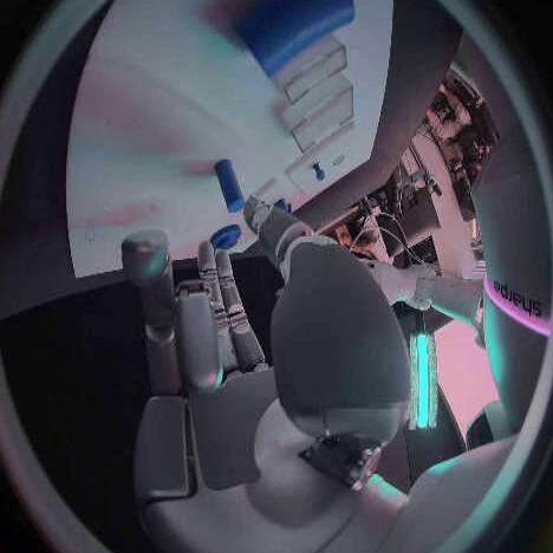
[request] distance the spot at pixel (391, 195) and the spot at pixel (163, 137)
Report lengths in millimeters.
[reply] ~874 millimeters
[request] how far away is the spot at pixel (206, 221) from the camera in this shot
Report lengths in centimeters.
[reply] ~21.3 centimeters
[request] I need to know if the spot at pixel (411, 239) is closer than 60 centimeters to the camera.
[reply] no
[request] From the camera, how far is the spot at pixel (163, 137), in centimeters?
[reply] ~8.0 centimeters
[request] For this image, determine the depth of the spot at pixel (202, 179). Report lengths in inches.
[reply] ~5.5 inches
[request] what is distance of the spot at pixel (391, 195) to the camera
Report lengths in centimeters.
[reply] ~62.4 centimeters
